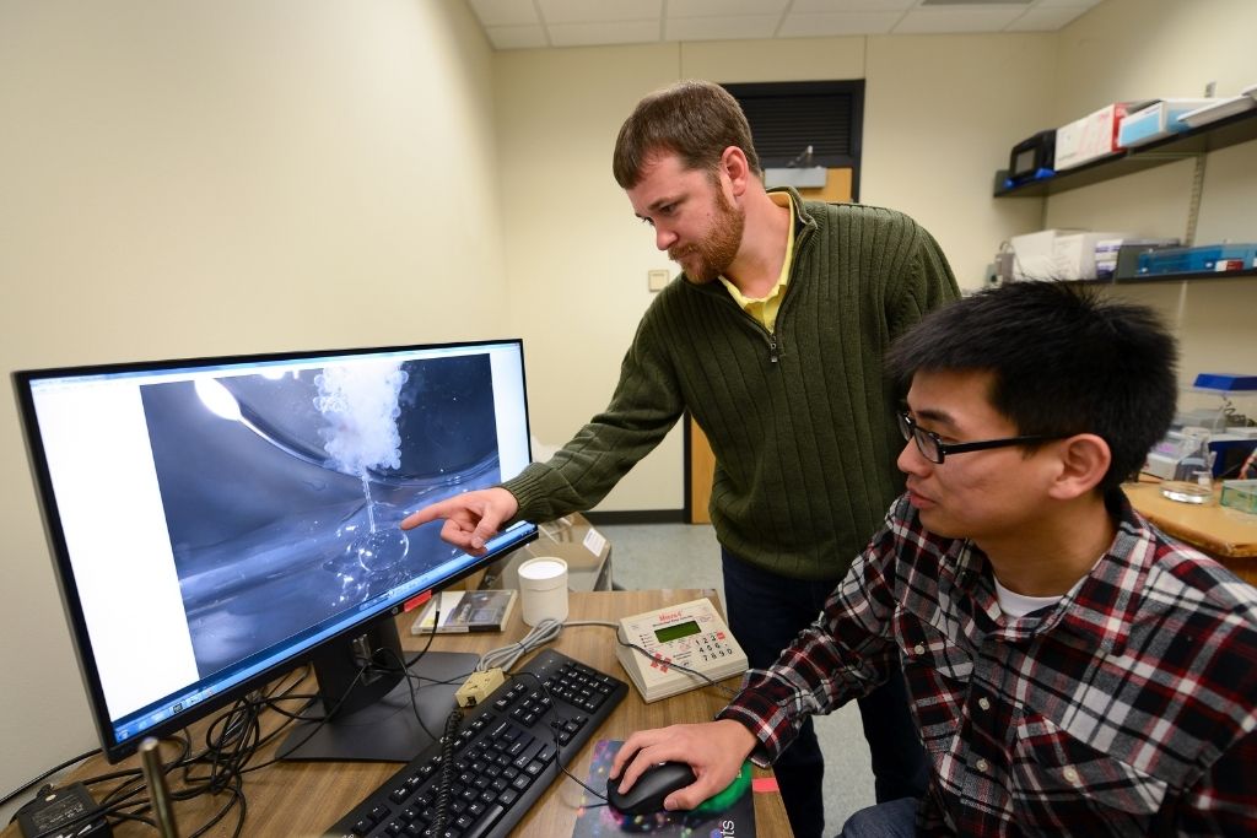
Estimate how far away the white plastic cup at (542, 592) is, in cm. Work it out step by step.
Edges: (537, 557), (537, 626)
True size ≈ 13.1 cm
Size in the image = 626 − 557 = 69 px
Focal length ≈ 560 px
Depth = focal length × true size ÷ size in the image = 560 × 13.1 ÷ 69 = 106.3 cm
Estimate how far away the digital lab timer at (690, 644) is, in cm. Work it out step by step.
Edges: (622, 669), (733, 636)
True size ≈ 19.0 cm
Size in the image = √((733 − 622)² + (669 − 636)²) = 116 px
Depth = focal length × true size ÷ size in the image = 560 × 19.0 ÷ 116 = 91.7 cm
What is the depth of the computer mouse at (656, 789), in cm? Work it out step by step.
Edges: (606, 787), (695, 780)
True size ≈ 10.4 cm
Size in the image = √((695 − 606)² + (787 − 780)²) = 89 px
Depth = focal length × true size ÷ size in the image = 560 × 10.4 ÷ 89 = 65.4 cm
